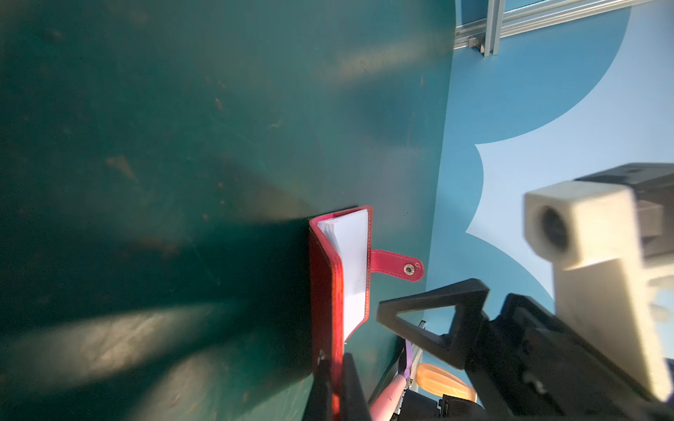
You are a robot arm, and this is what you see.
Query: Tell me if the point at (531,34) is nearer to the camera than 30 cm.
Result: No.
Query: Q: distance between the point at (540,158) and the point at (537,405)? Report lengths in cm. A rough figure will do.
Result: About 57 cm, straight-line.
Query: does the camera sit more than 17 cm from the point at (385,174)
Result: Yes.
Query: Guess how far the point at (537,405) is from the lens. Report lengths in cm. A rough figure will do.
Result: I'd say 12 cm.
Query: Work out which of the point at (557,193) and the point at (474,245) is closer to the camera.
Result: That's the point at (557,193).
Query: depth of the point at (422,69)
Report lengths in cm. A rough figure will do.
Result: Maybe 33 cm.
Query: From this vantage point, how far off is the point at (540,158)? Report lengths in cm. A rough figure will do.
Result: The point at (540,158) sits about 52 cm away.
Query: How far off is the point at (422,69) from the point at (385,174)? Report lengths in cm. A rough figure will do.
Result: They're about 19 cm apart.
